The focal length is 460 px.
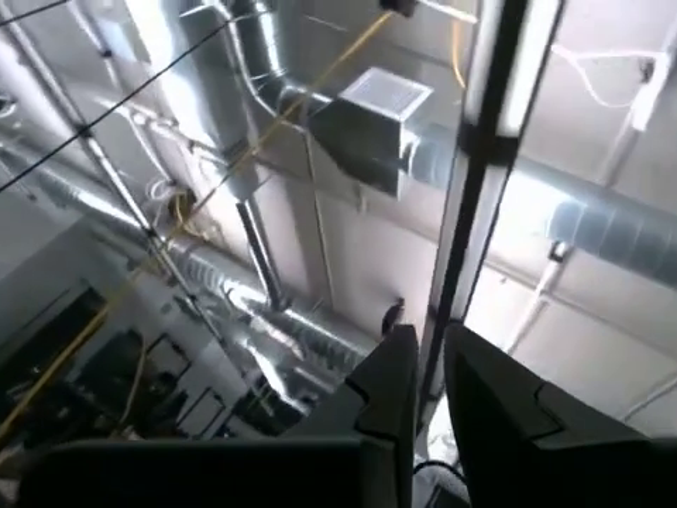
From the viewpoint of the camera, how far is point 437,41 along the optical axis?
143.8 centimetres

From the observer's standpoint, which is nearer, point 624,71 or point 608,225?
point 624,71

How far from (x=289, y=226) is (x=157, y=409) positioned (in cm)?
241.1

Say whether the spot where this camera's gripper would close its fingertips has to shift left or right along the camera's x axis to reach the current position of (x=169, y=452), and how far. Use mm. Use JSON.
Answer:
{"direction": "left", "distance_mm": 35}

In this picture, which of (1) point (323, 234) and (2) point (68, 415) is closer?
(1) point (323, 234)

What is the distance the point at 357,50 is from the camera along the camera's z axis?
1615mm

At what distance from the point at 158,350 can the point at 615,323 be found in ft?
11.659

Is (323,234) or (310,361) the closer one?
(323,234)

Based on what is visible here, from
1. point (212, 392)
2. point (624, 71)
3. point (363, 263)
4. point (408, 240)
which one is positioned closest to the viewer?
point (624, 71)

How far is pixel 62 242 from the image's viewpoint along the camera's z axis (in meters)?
4.097

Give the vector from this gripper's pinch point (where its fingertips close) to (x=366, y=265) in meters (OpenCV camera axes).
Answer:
(0.130, 0.043, 2.315)

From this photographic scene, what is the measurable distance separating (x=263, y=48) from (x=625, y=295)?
168.9cm

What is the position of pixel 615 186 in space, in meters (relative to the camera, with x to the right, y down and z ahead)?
(0.861, -0.209, 1.334)

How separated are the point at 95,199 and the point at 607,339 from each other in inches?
130.99

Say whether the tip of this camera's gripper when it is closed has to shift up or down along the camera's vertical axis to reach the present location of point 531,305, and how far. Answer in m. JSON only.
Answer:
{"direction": "down", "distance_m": 0.207}

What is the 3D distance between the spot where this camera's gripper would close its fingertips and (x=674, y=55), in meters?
1.334

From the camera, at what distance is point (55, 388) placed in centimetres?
371.4

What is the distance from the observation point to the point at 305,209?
2373 millimetres

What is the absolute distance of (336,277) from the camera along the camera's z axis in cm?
264.8

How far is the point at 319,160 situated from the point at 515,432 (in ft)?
6.805

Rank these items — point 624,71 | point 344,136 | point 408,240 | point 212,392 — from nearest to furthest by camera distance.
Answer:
point 624,71 < point 344,136 < point 408,240 < point 212,392

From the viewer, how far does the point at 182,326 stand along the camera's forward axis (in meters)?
4.088

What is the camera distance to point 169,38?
6.345 feet

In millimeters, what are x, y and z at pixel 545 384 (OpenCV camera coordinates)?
(33, 21, 70)

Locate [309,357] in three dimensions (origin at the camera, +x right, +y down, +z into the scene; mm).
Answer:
(-196, 737, 3286)

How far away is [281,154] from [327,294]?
0.973 metres

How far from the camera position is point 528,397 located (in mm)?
66
